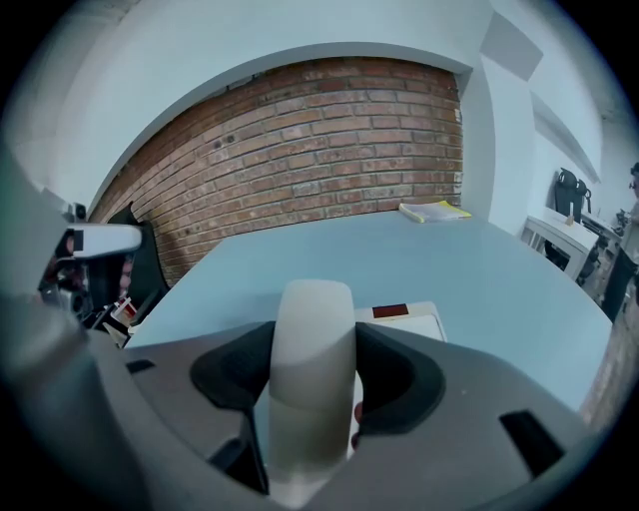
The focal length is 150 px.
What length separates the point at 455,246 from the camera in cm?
33.3

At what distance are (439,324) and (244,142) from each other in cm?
80.0

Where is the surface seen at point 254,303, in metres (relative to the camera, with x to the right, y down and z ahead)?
(-0.135, 0.112, 0.296)

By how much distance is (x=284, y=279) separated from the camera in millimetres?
352

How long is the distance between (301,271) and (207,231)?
2.269 ft

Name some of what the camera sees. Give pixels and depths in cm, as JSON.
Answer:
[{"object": "cream telephone handset", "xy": [314, 370], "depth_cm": 7.1}]

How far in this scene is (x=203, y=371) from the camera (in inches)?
1.38

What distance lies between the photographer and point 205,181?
59.4 centimetres

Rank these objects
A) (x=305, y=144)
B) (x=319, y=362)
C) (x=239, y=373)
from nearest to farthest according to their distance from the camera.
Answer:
1. (x=239, y=373)
2. (x=319, y=362)
3. (x=305, y=144)

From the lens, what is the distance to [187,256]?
813 millimetres

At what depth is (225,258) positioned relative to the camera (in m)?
0.509

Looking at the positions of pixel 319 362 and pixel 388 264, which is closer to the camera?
pixel 319 362

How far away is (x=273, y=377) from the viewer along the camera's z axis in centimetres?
7.3

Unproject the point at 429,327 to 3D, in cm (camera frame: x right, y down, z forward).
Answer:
(11.3, 7.8, 12.2)

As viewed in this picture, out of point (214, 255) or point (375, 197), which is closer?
point (214, 255)

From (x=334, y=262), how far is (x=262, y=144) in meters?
0.567

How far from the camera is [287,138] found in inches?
20.38

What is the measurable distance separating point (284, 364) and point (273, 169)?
675 millimetres
